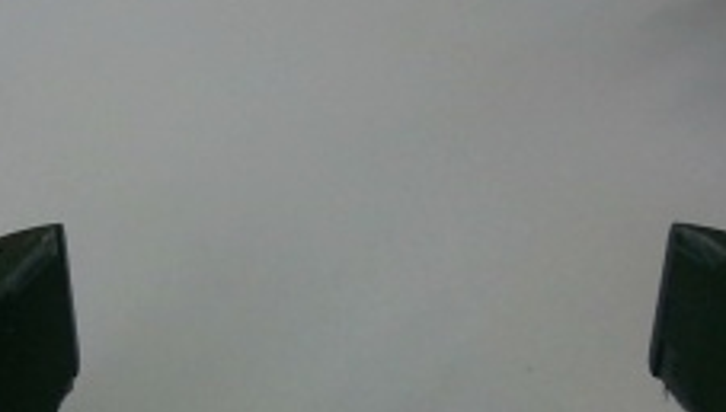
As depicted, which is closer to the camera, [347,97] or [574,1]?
[347,97]

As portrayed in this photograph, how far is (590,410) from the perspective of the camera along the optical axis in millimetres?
210

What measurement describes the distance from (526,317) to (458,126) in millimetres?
106

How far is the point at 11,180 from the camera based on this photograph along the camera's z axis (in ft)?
0.883

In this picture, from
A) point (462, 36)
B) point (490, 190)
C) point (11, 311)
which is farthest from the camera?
point (462, 36)

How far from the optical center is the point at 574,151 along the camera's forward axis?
0.302 metres

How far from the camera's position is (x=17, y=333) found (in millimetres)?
72

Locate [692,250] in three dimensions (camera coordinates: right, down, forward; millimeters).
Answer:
(43, 6, 94)

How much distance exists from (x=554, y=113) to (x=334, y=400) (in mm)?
180

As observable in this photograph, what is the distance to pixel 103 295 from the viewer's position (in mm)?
230

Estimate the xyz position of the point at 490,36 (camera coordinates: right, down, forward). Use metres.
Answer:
(0.066, -0.089, 0.371)

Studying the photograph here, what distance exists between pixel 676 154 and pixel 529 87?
2.81 inches

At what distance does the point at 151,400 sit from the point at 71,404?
2.4 cm

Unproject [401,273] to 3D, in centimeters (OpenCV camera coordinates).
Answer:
(1.3, 2.4, 24.6)

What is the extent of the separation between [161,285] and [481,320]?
0.357ft

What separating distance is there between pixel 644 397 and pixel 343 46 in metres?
0.220

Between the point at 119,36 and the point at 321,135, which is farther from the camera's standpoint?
the point at 119,36

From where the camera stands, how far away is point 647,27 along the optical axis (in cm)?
38.5

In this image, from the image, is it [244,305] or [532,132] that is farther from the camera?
[532,132]

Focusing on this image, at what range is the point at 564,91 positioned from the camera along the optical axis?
335 millimetres

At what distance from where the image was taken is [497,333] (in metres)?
0.229

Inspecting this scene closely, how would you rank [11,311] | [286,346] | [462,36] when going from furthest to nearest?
[462,36] → [286,346] → [11,311]

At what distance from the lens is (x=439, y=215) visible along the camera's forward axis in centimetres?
26.9
